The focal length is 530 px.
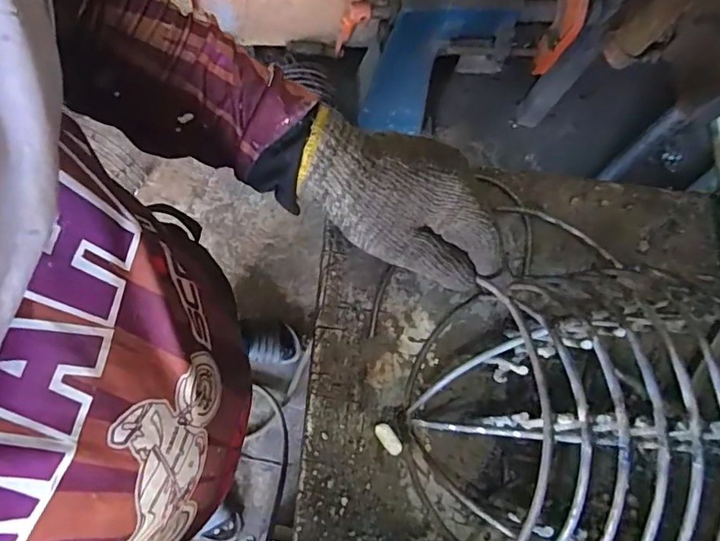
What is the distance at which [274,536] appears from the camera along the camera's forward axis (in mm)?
1096

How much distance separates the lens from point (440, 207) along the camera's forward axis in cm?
34.9

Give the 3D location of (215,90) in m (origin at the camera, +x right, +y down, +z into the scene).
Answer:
(-0.091, -0.113, 0.330)

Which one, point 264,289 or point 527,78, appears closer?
point 264,289

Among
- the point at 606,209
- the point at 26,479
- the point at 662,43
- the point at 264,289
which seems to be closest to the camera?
the point at 26,479

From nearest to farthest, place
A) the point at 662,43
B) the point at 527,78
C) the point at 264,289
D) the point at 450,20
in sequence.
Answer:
the point at 662,43, the point at 450,20, the point at 264,289, the point at 527,78

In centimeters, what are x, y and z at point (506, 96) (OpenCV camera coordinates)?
(38.0, -45.8, 148.5)

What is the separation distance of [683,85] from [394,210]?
0.95m

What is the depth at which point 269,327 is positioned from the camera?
1274mm

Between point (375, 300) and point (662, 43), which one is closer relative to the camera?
point (375, 300)

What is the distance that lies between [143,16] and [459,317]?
295mm

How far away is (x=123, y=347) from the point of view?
0.797 feet

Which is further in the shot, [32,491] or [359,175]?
[359,175]

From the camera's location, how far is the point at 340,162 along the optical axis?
348 mm

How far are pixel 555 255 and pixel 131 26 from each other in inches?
13.53

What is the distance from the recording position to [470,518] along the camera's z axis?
391mm

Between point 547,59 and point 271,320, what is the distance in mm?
813

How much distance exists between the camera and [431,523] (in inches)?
15.17

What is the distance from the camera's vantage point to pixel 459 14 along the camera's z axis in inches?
41.68

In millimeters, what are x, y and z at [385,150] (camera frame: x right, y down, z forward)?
(15, -79, 360)

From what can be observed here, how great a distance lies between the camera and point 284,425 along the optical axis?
121.6cm

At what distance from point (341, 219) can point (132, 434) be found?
192 mm

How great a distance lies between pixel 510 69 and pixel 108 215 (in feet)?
4.70
